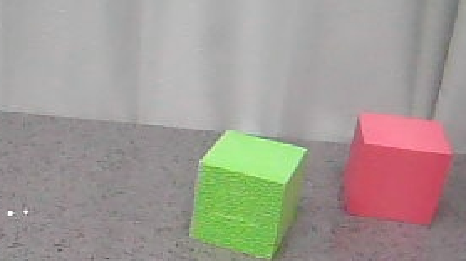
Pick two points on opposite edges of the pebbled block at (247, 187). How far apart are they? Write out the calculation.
Real span ≈ 8.1 cm
Opposite edges: (232, 248), (260, 138)
Span in pixels = √((260 - 232)² + (248 - 138)²) = 114 px
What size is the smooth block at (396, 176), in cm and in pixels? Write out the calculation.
Real span ≈ 7.9 cm
Opposite edges: (390, 218), (405, 117)
Span in pixels = √((405 - 390)² + (218 - 117)²) = 102 px
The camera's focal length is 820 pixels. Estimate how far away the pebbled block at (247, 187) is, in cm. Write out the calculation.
Distance from the camera = focal length · real span / span in pixels = 820 · 8.1 / 114 = 58.3 cm
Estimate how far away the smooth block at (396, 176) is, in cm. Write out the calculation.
Distance from the camera = focal length · real span / span in pixels = 820 · 7.9 / 102 = 63.5 cm
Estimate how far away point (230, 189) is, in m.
0.544
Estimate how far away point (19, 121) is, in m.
0.728
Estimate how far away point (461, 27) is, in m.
0.669
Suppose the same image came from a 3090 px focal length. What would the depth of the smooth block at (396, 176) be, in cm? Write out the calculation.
Distance from the camera = focal length · real span / span in pixels = 3090 · 7.9 / 102 = 239.3 cm
